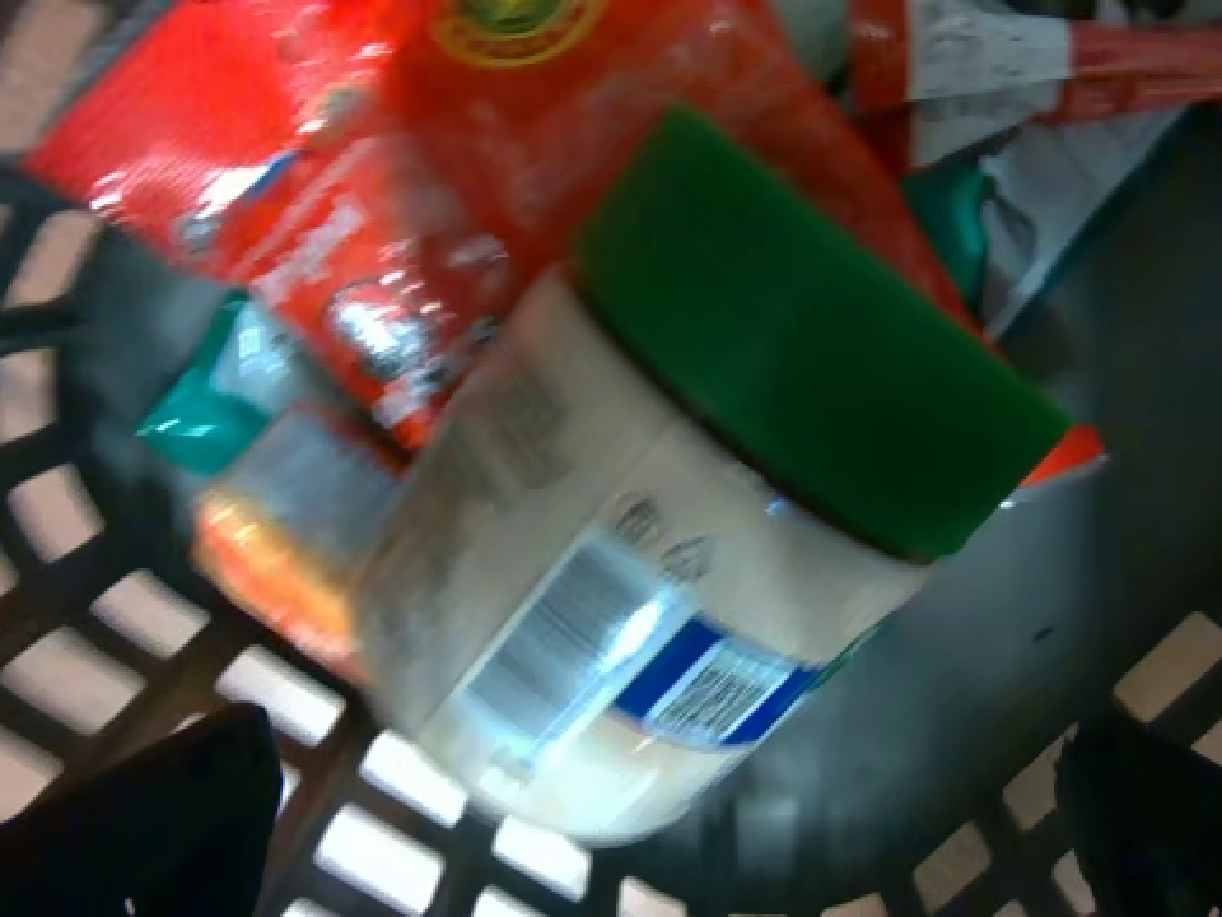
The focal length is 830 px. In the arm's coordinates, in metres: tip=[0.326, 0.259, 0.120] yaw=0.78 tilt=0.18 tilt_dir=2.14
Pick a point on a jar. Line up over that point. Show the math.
Jar: pixel (670, 520)
Where the gripper would land: (653, 738)
Offset right in the picture ~ 0.003 m
Offset up in the picture ~ 0.028 m
Picture right, in the arm's axes = (cos(yaw), sin(yaw)) = (cos(0.78), sin(0.78)) = (0.711, 0.703)
Picture up, in the arm's axes = (-sin(yaw), cos(yaw)) = (-0.703, 0.711)
Move = offset right * picture right + offset up * picture up = 0.003 * (0.711, 0.703) + 0.028 * (-0.703, 0.711) = (-0.018, 0.022) m
Goal = tip + move = (0.326, 0.259) + (-0.018, 0.022) = (0.308, 0.281) m
Distance to move = sqrt((-0.018)**2 + 0.022**2) = 0.028 m
Lined up before the move (within 0.02 m)? 0.028 >= 0.02, so no
